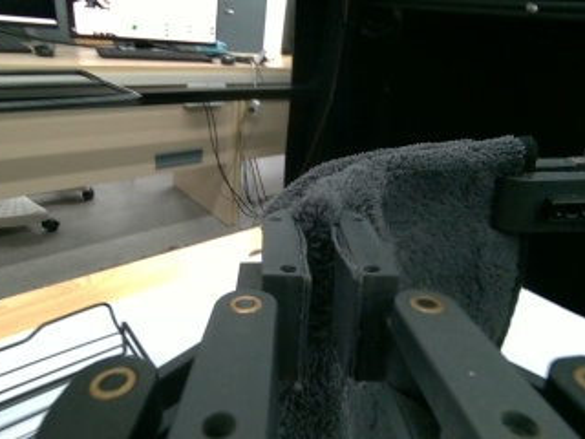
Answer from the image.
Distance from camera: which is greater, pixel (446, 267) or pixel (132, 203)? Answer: pixel (132, 203)
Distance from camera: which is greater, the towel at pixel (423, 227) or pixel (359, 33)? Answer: pixel (359, 33)
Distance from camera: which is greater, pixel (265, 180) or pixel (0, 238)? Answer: pixel (265, 180)
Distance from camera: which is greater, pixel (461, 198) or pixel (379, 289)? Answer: pixel (461, 198)
